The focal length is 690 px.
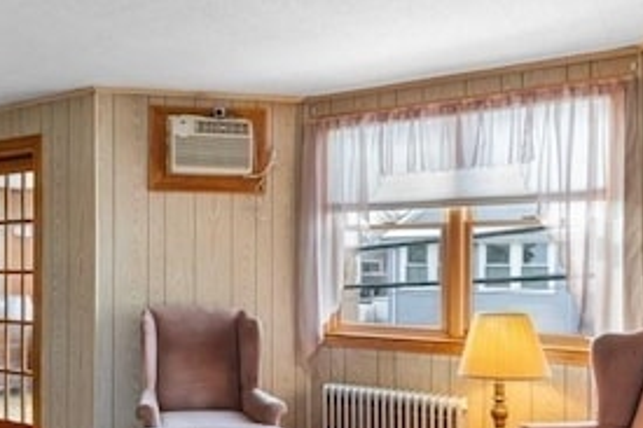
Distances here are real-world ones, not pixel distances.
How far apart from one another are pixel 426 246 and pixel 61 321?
7.21 feet

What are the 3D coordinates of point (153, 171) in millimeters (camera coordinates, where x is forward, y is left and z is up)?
(4059, 1016, 247)

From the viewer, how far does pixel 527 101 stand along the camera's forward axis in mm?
3800

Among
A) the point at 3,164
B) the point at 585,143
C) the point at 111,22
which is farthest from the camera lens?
the point at 3,164

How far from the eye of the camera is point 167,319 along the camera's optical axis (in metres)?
3.79

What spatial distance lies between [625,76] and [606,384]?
4.80ft

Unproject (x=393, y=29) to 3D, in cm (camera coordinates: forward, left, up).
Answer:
(321, -29, 79)

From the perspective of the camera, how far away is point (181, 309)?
3835mm

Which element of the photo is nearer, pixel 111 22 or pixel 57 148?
pixel 111 22

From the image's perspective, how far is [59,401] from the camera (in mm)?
3949

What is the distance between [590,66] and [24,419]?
12.6 feet

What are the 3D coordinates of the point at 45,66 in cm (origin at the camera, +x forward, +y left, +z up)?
(355, 146, 77)

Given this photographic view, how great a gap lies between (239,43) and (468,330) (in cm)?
184

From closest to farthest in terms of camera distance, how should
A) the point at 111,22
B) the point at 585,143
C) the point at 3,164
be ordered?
the point at 111,22 < the point at 585,143 < the point at 3,164

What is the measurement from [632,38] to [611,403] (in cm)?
166

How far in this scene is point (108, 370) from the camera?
385 cm

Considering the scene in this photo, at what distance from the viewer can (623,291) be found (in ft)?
11.6

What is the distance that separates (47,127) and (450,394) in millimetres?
2849

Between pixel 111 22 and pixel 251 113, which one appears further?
pixel 251 113

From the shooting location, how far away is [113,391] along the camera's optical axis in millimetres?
3850

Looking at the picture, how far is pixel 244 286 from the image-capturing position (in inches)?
164

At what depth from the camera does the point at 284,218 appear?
14.0ft

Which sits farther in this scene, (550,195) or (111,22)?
(550,195)
